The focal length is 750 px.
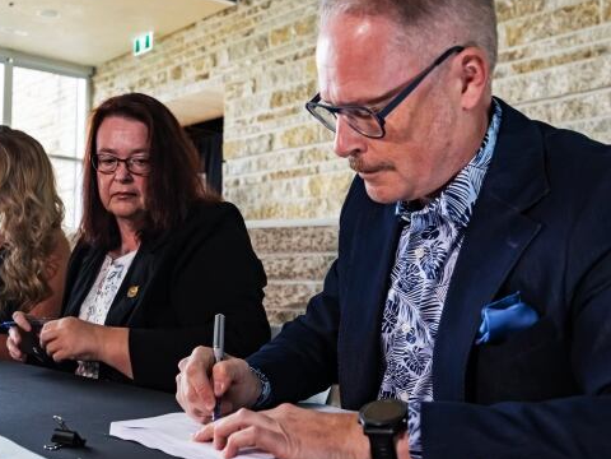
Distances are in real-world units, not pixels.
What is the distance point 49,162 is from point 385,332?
5.61 ft

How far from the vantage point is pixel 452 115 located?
1178 millimetres

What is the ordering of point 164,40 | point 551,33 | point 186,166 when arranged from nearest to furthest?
point 186,166, point 551,33, point 164,40

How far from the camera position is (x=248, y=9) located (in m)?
7.05

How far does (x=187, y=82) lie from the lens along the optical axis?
7857 mm

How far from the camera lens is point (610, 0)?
14.9 feet

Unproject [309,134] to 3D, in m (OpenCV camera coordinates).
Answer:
(0.03, -0.78, 6.25)

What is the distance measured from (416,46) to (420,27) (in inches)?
1.1

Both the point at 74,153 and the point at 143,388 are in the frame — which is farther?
the point at 74,153

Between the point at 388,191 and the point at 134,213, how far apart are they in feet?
3.22

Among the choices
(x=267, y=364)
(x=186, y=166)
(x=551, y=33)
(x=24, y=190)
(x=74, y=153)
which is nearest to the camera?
(x=267, y=364)

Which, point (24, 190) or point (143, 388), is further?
point (24, 190)

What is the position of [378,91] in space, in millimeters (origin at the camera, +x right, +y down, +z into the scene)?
(106, -202, 1125)

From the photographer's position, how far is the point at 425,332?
1246 mm

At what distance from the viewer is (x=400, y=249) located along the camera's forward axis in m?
1.34

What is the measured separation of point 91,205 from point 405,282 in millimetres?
1142

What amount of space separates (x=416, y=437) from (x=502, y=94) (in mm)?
4474

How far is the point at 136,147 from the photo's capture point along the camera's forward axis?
6.59 feet

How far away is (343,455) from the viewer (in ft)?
2.82

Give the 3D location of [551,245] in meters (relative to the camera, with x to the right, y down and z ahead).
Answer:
(0.33, 0.02, 1.03)

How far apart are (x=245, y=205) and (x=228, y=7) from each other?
1.96 meters

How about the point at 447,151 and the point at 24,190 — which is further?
the point at 24,190

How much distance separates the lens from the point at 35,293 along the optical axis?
2316 mm
